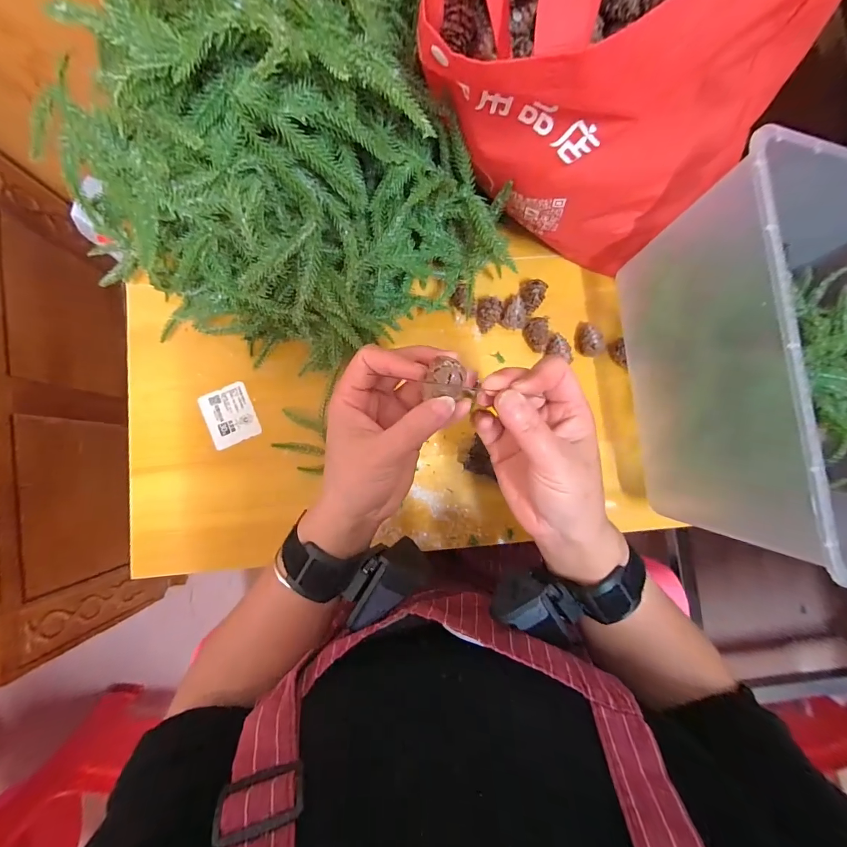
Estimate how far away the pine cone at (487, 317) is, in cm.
39.6
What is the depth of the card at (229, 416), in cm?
39.3
